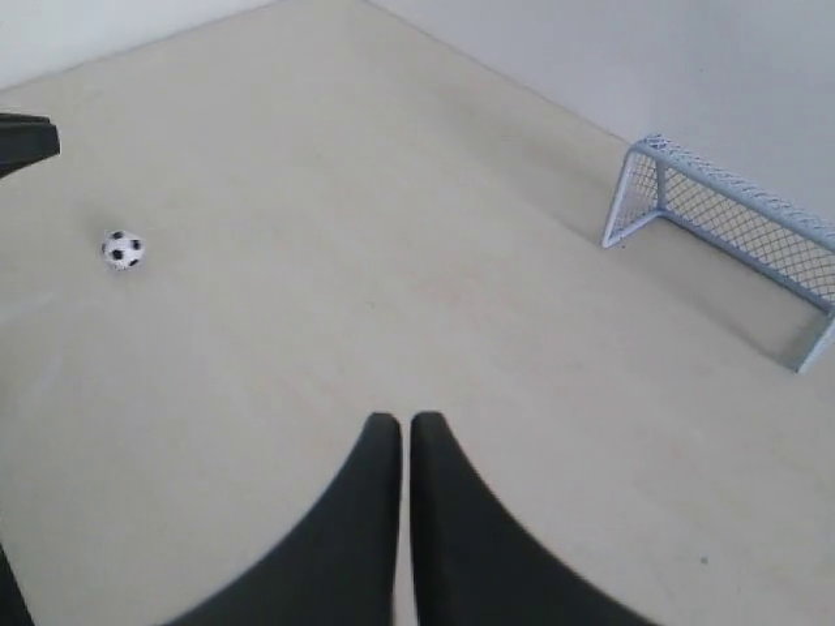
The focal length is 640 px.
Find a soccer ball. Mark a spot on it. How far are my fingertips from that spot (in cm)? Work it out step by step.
Where the fingertips would meet: at (412, 457), depth ≈ 12.0 cm
Soccer ball: at (123, 248), depth ≈ 59.2 cm
Forward = object depth − fingertip depth = 59.2 − 12.0 = 47.2 cm
Right of the fingertips ≈ -26.7 cm
Down from the fingertips ≈ -6.7 cm
Straight-line distance = √(forward² + right² + down²) = √(47.2² + (-26.7)² + (-6.7)²) = 54.6 cm
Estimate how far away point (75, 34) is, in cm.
85.0
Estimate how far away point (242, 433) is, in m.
0.48
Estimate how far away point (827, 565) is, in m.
0.42
